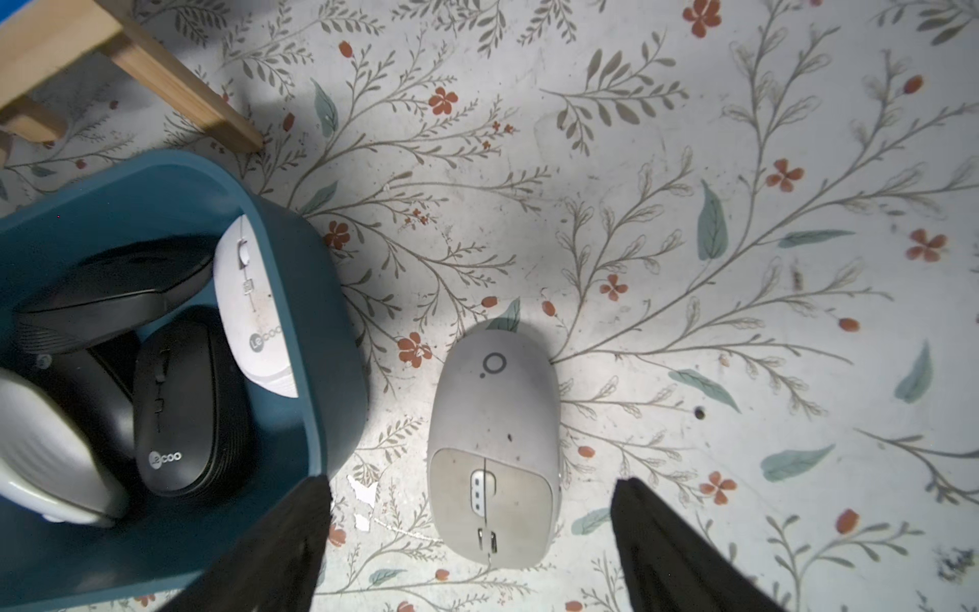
Can you confirm the jaws are lined up with the grey mouse to within 0.5 inches? -> Nope.
if the hand moves 0.9 inches straight ahead, does it still fall short of the grey mouse -> Yep.
